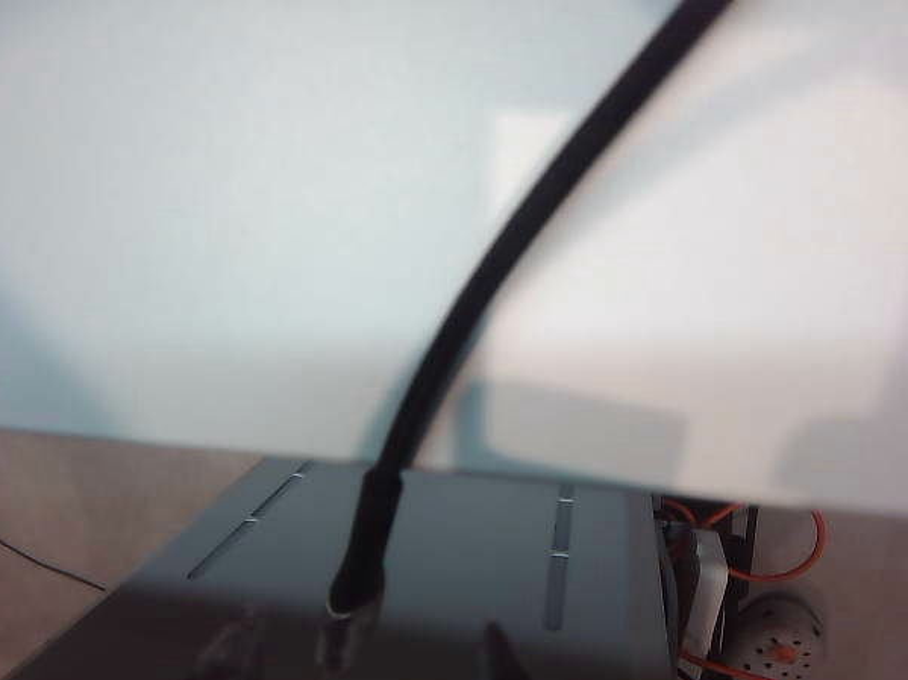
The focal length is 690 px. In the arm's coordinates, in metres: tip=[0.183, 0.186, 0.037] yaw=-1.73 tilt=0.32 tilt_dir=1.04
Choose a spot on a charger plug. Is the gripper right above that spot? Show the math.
Charger plug: pixel (341, 618)
Where the gripper would land: (388, 588)
Error right in the image ≈ -0.007 m
Error up in the image ≈ -0.006 m
Image right, in the arm's axes = (cos(yaw), sin(yaw)) = (cos(-1.73), sin(-1.73)) = (-0.159, -0.987)
Image up, in the arm's axes = (-sin(yaw), cos(yaw)) = (0.987, -0.159)
Move = error right × image right + error up × image up = -0.007 × (-0.159, -0.987) + (-0.006) × (0.987, -0.159) = (-0.005, 0.008) m
Goal = tip + move = (0.183, 0.186) + (-0.005, 0.008) = (0.178, 0.194) m
Length of the move = √((-0.005)² + 0.008²) = 0.009 m
Lined up (within 0.02 m)? 0.009 < 0.02, so yes
